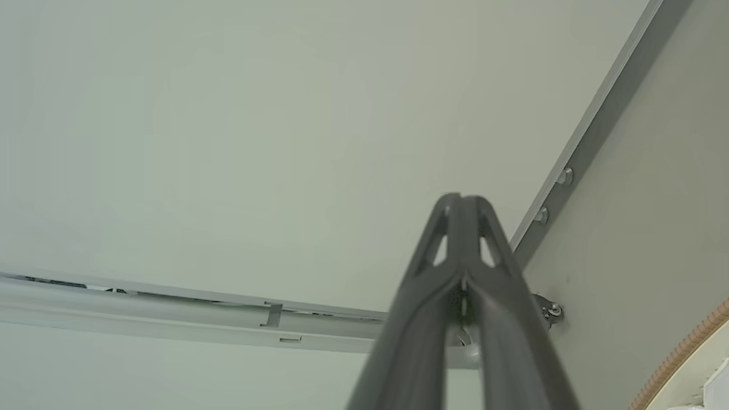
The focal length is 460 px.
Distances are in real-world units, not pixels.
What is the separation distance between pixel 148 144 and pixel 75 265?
0.982 feet

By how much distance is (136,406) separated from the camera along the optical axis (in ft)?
2.329

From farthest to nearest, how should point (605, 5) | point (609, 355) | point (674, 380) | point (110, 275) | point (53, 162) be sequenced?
1. point (110, 275)
2. point (53, 162)
3. point (609, 355)
4. point (605, 5)
5. point (674, 380)

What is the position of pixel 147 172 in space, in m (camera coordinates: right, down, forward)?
(-0.319, -0.051, 0.737)

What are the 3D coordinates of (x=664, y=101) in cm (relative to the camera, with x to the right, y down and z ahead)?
(44.2, -15.2, 59.3)

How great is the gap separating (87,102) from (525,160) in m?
0.644

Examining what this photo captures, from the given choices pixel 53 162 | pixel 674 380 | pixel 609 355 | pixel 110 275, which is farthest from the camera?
pixel 110 275

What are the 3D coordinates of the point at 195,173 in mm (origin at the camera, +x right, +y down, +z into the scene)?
(-253, -50, 741)

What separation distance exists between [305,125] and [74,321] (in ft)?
1.514

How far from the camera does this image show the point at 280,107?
0.676 m

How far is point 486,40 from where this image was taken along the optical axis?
0.602 metres

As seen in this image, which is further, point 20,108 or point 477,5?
point 20,108

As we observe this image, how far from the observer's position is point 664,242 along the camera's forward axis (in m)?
0.560

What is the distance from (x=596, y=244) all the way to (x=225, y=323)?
0.652 metres

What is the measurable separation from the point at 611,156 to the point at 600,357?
12.73 inches

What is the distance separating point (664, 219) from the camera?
568 millimetres

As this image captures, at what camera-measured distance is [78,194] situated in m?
0.760

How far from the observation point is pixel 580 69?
62.2 centimetres

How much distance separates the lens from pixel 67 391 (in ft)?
2.279

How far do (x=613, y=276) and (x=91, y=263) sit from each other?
0.862 metres

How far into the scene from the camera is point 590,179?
29.43 inches

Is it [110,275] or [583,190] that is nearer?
[583,190]

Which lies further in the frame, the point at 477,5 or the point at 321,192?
the point at 321,192
